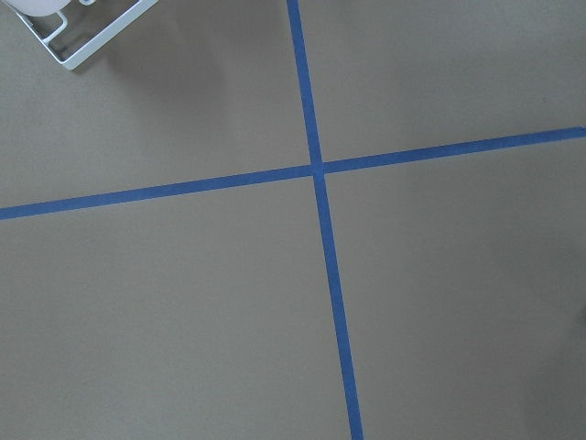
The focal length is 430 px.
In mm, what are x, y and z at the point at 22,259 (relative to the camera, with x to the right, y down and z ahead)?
(-236, 33, 369)

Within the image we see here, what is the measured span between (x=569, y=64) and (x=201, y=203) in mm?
344

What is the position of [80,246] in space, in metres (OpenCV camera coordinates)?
(-0.185, 0.021, 0.369)

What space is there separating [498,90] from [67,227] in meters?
0.394

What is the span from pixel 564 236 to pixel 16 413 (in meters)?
0.493

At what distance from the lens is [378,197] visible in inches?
14.44

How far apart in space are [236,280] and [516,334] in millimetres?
241

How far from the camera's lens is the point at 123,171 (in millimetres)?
372

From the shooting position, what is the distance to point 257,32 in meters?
0.378

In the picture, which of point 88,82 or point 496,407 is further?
point 88,82

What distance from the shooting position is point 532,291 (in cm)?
36.0

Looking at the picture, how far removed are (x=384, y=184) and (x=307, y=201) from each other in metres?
0.068

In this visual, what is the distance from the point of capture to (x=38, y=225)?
14.61 inches

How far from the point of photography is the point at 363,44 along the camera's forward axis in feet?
1.233

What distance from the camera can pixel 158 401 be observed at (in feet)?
1.181

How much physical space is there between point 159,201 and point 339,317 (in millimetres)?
184

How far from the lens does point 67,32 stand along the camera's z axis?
0.380 metres

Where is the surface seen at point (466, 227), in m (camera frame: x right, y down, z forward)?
(0.148, 0.005, 0.364)

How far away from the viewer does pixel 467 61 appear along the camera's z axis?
373 mm
